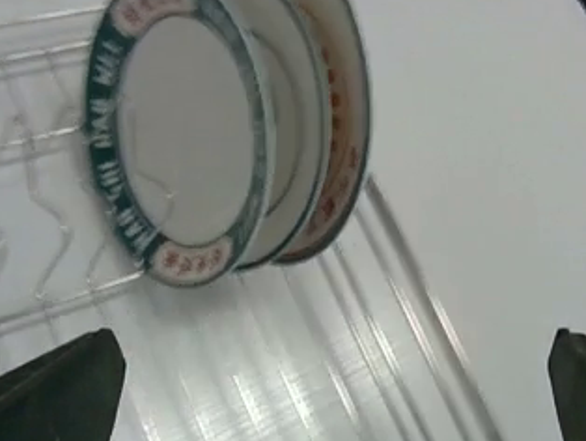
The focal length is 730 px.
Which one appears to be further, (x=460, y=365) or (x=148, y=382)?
(x=460, y=365)

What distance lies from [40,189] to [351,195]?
0.225 metres

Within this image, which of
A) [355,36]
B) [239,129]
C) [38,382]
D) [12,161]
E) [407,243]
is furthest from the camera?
[407,243]

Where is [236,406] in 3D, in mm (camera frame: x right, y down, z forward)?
(-36, 120, 471)

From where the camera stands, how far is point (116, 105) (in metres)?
0.474

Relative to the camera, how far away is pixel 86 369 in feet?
0.436

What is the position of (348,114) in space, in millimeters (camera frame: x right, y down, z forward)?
(28, -52, 368)

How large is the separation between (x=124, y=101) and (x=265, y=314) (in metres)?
0.165

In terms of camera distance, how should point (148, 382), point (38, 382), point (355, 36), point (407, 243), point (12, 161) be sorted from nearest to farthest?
point (38, 382) → point (355, 36) → point (148, 382) → point (12, 161) → point (407, 243)

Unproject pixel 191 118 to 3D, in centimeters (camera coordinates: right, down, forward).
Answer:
(-5.7, -5.7, 42.7)

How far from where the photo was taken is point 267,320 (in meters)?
0.498

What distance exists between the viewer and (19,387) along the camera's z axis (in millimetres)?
112

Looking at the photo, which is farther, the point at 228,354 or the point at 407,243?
the point at 407,243

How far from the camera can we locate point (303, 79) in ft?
1.257

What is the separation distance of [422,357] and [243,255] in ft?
0.621

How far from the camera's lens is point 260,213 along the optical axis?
0.394m

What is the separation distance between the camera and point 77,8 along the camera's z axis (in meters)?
0.550

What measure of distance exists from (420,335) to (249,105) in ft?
0.741

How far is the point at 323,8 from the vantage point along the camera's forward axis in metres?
0.371

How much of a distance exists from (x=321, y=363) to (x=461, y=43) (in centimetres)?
32.3

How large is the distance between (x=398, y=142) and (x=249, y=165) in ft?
0.719

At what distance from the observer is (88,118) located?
1.602 ft

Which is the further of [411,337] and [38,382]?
[411,337]
